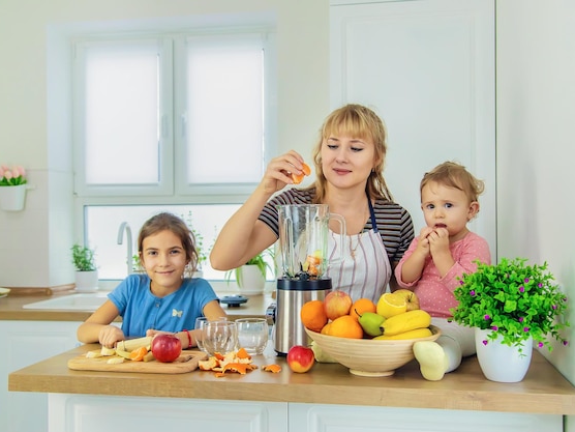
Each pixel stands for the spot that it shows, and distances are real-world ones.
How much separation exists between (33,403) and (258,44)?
2.07m

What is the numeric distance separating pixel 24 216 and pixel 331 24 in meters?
1.91

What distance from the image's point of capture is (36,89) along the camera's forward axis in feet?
11.0

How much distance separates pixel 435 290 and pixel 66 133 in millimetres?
2560

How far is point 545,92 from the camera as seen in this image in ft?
4.73

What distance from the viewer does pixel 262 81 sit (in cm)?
343

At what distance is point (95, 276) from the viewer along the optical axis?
11.3 ft

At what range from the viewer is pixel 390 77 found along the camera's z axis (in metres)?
2.46

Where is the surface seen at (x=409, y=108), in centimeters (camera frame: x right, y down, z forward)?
(46, -41, 245)

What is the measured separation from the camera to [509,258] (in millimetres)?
1993

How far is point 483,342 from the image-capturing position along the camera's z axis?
127cm

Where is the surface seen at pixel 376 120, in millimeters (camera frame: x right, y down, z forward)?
(232, -247, 1675)

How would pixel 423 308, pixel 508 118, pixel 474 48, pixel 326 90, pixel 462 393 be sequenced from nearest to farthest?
pixel 462 393, pixel 423 308, pixel 508 118, pixel 474 48, pixel 326 90

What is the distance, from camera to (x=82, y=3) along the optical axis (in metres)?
3.31

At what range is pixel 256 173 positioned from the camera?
134 inches

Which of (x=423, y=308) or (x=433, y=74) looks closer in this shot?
(x=423, y=308)

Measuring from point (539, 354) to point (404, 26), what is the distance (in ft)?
4.57

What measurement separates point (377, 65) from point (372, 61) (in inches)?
1.0

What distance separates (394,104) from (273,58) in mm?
1139

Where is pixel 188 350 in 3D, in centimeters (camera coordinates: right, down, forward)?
(-25, 34, 161)

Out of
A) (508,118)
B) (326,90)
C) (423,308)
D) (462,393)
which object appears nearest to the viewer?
(462,393)

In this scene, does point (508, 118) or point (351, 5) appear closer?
point (508, 118)

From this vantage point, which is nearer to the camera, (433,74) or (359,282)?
(359,282)
